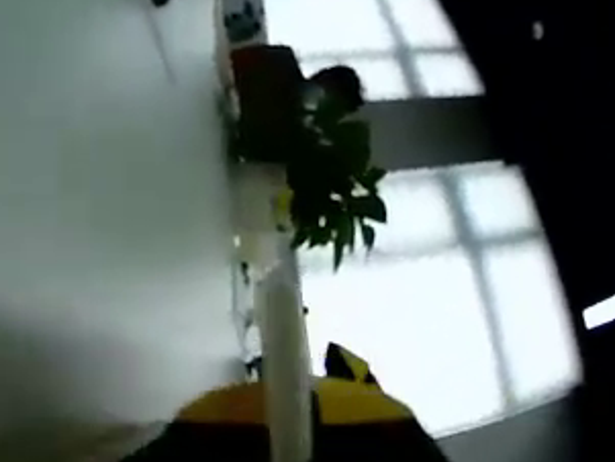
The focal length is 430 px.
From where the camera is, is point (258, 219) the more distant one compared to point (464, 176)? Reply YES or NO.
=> NO
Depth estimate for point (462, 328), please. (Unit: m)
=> 2.82 metres
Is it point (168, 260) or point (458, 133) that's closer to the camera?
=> point (168, 260)
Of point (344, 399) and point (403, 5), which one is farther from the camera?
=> point (403, 5)
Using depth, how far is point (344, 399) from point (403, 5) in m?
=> 4.54 metres
